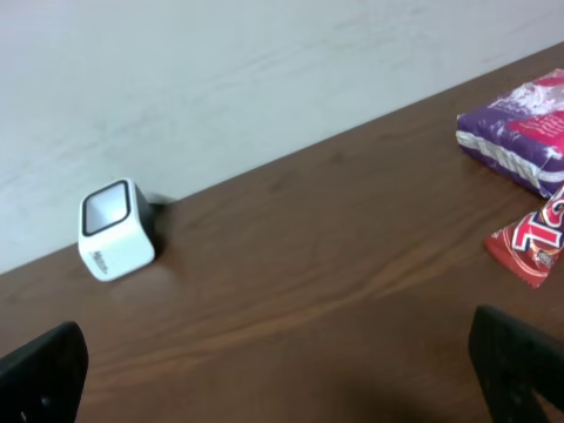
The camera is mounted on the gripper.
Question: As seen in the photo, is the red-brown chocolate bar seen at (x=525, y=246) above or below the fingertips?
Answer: above

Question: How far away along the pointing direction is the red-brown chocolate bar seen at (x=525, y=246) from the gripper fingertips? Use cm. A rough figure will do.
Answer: 17 centimeters

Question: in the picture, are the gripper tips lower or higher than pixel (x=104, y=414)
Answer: higher

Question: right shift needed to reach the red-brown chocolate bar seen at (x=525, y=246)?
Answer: yes

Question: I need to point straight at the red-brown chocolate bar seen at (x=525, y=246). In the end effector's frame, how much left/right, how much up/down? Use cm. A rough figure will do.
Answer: right: 19 centimeters; down: 7 centimeters

